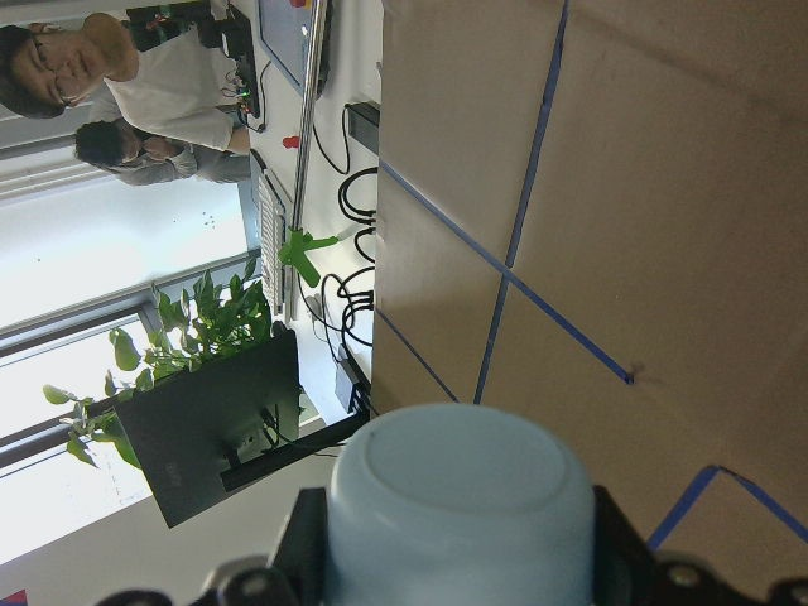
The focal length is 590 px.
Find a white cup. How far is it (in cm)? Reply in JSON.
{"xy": [461, 505], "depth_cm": 11.1}
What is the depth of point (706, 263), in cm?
38.5
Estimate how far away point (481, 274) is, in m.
0.607
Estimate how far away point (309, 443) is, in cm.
118.8
